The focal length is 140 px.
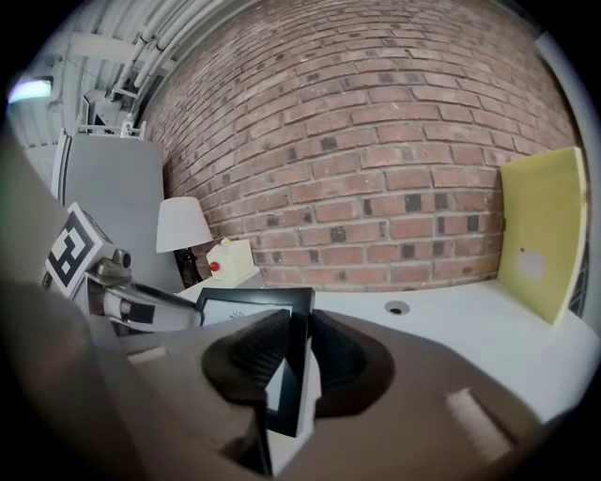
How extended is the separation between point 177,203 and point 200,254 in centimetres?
30.4

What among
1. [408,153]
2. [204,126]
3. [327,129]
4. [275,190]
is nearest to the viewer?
[408,153]

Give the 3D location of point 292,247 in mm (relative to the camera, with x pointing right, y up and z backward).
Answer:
(-29, -19, -413)

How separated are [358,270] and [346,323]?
1.000 feet

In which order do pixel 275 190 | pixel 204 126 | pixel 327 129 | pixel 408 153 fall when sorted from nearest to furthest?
pixel 408 153 → pixel 327 129 → pixel 275 190 → pixel 204 126

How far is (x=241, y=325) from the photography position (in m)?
0.071

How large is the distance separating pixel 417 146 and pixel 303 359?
0.444 meters

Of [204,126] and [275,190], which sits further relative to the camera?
[204,126]

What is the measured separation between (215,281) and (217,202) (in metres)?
0.290

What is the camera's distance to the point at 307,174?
35.2 cm

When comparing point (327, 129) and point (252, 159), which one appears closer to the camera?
point (327, 129)

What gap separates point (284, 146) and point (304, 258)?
12.91 inches

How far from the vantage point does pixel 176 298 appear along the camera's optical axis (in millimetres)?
145

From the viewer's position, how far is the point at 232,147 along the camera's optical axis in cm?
41.1

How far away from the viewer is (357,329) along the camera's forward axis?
0.071 metres

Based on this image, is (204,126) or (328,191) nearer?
(328,191)

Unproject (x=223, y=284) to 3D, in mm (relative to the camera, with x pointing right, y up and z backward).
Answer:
(-230, -125, -374)

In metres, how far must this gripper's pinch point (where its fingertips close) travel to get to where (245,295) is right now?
0.055

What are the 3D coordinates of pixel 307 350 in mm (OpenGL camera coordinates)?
(4, -87, -97)

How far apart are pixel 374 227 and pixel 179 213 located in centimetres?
57.3

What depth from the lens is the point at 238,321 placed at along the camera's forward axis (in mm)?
76

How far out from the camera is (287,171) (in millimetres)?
368

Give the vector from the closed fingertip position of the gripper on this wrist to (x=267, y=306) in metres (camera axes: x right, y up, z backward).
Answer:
(-0.025, -0.007, -0.014)

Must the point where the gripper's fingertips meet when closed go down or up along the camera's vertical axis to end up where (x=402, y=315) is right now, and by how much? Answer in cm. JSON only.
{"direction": "down", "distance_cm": 10.5}

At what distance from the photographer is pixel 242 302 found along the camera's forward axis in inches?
5.09

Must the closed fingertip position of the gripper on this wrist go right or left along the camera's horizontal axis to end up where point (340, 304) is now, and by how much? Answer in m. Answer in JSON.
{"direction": "right", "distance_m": 0.101}

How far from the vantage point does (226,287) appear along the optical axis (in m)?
0.355
